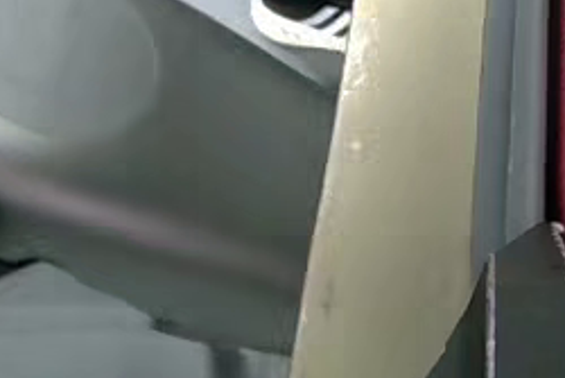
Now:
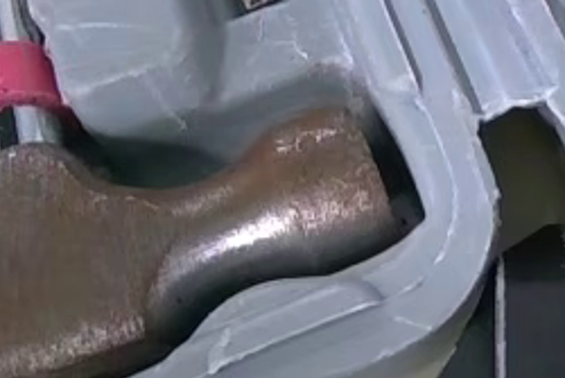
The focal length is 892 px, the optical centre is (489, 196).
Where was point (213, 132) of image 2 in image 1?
out of view
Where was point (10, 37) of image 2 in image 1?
out of view
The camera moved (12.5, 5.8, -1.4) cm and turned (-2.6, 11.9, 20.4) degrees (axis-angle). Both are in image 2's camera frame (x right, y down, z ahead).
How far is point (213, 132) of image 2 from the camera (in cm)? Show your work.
Match in image 1: out of view, so can't triangulate
Estimated depth ≈ 10.3 cm
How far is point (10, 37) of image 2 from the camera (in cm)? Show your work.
Match in image 1: out of view, so can't triangulate
Estimated depth ≈ 10.3 cm
